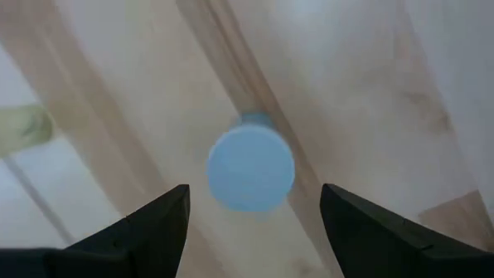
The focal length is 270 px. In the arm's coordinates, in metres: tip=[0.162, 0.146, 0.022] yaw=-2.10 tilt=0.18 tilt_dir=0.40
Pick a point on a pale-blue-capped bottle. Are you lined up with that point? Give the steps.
Pale-blue-capped bottle: at (250, 168)
Where the gripper would land: (260, 172)
Offset right in the image ≈ -0.001 m
Offset up in the image ≈ 0.021 m
Image right, in the arm's axes = (cos(yaw), sin(yaw)) = (cos(-2.10), sin(-2.10)) = (-0.505, -0.863)
Image up, in the arm's axes = (-sin(yaw), cos(yaw)) = (0.863, -0.505)
Move = offset right × image right + offset up × image up = -0.001 × (-0.505, -0.863) + 0.021 × (0.863, -0.505) = (0.019, -0.010) m
Target = tip + move = (0.162, 0.146) + (0.019, -0.010) = (0.181, 0.136) m
Length of the move = √(0.019² + (-0.010)²) = 0.021 m
Lined up (within 0.02 m)? 0.021 ≥ 0.02, so no
